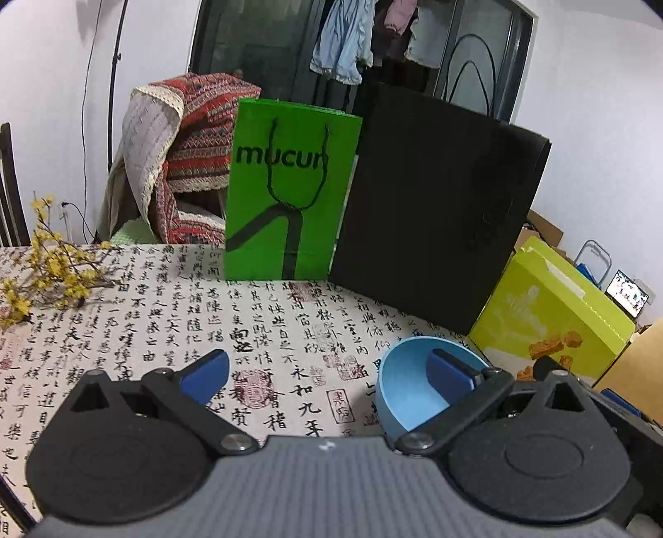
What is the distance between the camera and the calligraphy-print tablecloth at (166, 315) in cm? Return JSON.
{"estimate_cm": 39.3}
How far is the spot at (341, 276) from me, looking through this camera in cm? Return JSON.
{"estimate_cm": 53.0}
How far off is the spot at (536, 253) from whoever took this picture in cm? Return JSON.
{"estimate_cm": 37.3}
